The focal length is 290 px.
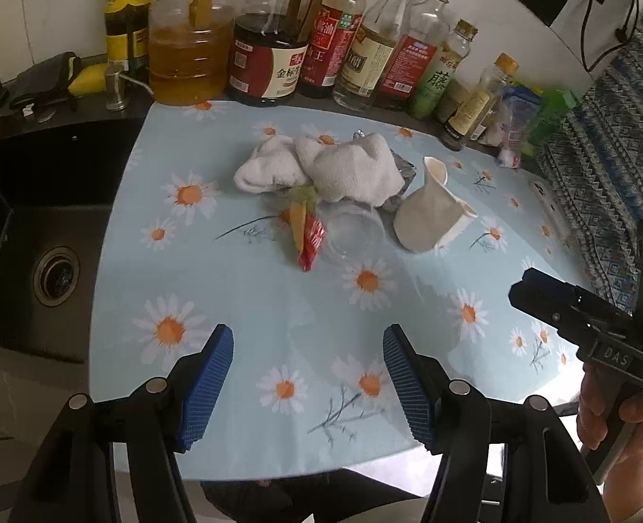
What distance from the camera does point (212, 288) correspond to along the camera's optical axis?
23.2 centimetres

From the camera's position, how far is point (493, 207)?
1.342 ft

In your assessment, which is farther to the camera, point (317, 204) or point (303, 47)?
point (303, 47)

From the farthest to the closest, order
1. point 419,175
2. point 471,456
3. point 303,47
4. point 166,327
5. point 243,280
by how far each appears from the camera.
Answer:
point 419,175 → point 303,47 → point 243,280 → point 166,327 → point 471,456

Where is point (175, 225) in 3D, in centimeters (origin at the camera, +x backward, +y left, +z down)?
(-24.5, 13.7, -3.3)

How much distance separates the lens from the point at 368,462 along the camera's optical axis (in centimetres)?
20.5

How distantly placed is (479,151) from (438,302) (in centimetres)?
37.3

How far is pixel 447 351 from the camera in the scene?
27.2cm

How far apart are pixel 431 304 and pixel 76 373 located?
50.7cm

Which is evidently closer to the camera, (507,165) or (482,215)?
(482,215)

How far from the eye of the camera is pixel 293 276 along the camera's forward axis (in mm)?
259

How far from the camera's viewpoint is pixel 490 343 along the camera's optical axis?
292 millimetres

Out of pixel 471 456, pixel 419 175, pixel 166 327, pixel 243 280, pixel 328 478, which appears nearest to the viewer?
pixel 471 456

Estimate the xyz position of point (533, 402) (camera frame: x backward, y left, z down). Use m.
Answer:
(-0.065, -0.068, 0.044)

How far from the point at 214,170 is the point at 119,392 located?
0.773ft

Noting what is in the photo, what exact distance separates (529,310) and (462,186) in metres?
0.296

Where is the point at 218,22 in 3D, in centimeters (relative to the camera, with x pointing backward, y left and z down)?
(-24.0, 11.9, -28.3)

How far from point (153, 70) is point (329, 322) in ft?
1.204

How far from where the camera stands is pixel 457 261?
329 mm

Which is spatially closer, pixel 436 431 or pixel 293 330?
pixel 436 431

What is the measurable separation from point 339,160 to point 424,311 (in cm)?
17.2

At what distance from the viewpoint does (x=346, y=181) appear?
238 millimetres

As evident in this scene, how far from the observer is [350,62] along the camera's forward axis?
33.2 cm
